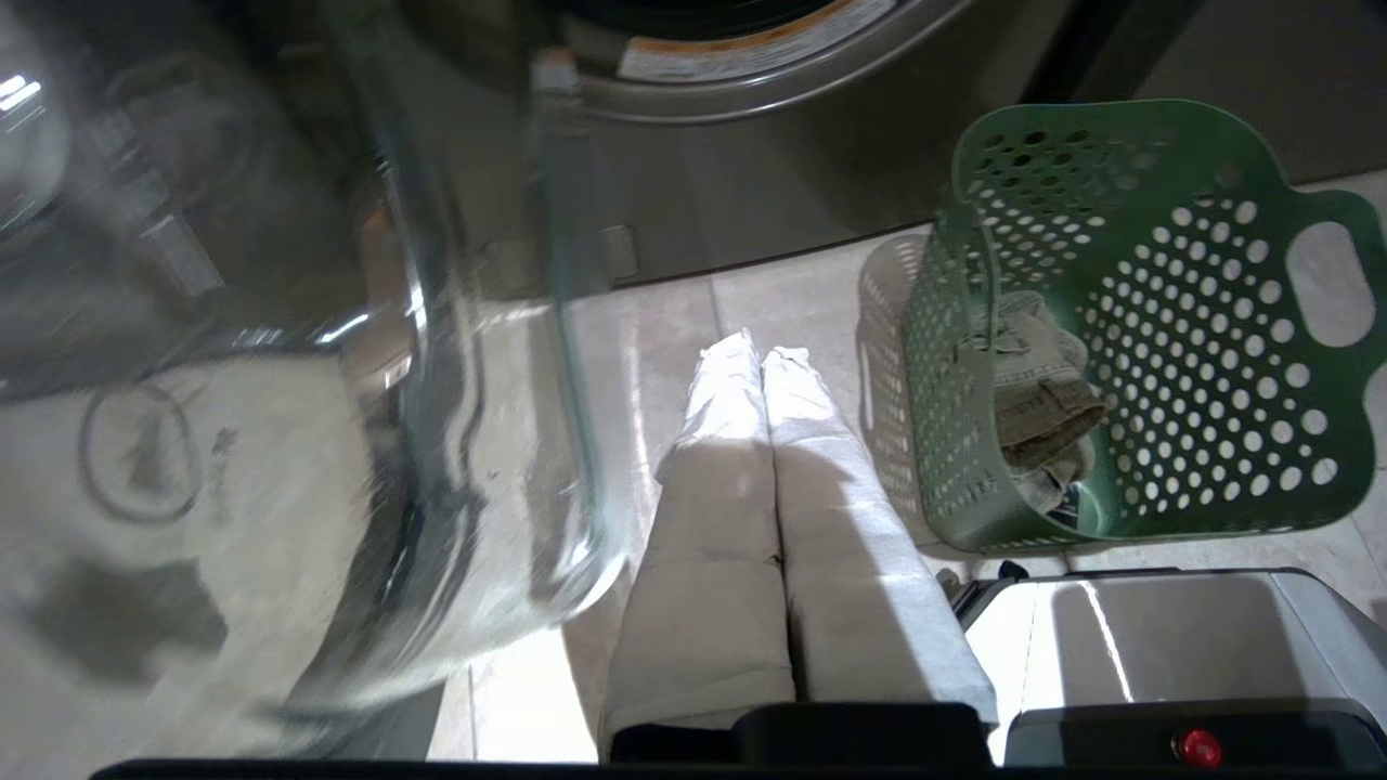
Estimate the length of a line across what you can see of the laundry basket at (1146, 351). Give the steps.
Real size ~ 40.8 cm
Endpoints: (1136, 101), (1154, 539)
Size in pixels = sqrt((1154 - 1136)**2 + (539 - 101)**2) = 438 px
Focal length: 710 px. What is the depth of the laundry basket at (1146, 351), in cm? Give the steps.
Depth = focal length * real size / size in pixels = 710 * 40.8 / 438 = 66.1 cm
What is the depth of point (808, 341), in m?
0.864
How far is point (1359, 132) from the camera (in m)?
0.801
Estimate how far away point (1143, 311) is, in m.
0.722
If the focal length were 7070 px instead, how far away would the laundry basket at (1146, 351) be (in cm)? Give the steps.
Depth = focal length * real size / size in pixels = 7070 * 40.8 / 438 = 658.6 cm
